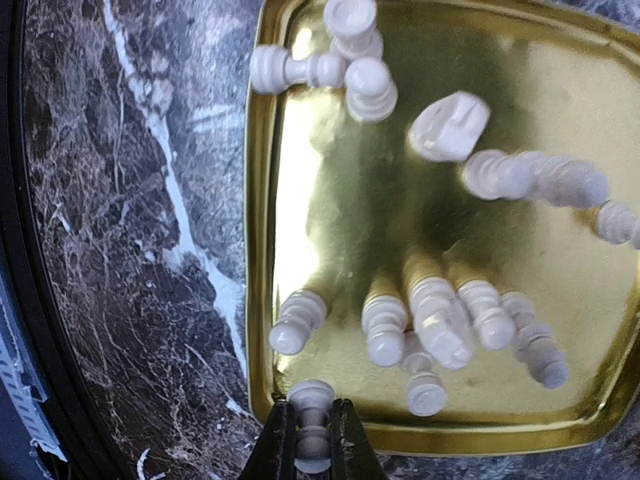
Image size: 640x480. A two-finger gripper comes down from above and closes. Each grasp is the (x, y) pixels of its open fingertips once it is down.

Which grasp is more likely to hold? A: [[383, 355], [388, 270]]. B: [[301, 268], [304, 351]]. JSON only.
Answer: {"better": "B", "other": "misses"}

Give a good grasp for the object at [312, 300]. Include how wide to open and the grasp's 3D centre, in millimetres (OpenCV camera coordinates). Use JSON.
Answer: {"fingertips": [[271, 273], [335, 347]], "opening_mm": 35, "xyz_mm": [-2, 25, 118]}

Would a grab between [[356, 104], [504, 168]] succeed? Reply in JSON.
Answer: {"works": true}

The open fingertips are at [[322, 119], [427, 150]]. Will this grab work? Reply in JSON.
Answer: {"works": false, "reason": "finger_hits_object"}

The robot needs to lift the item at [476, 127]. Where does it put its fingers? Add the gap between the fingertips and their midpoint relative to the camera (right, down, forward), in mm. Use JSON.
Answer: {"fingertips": [[383, 114], [483, 154]], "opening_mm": 33, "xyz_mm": [37, -32, 95]}

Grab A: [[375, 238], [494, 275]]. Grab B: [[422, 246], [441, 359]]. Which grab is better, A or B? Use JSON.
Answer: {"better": "B", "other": "slips"}

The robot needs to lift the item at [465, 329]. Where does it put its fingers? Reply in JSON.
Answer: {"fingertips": [[317, 326], [499, 297]]}

